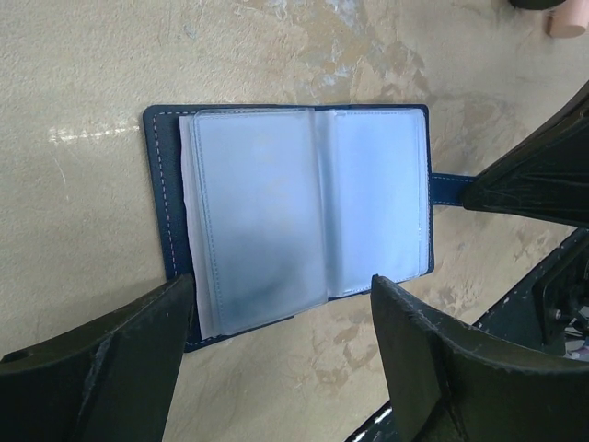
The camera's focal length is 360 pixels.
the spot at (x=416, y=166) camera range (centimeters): 20.6
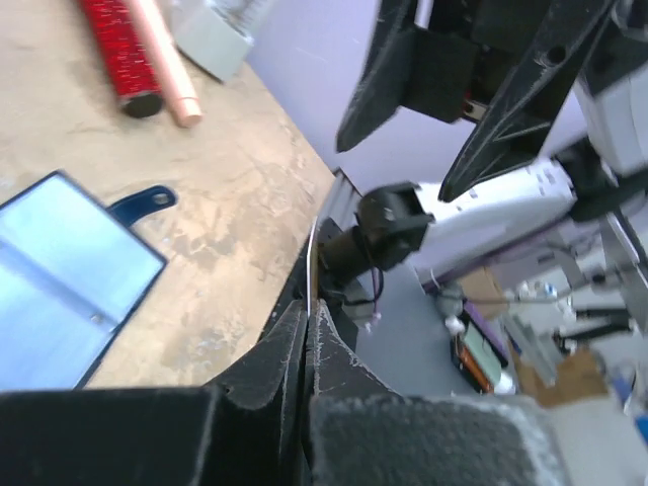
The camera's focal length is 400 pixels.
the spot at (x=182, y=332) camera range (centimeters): 30.8
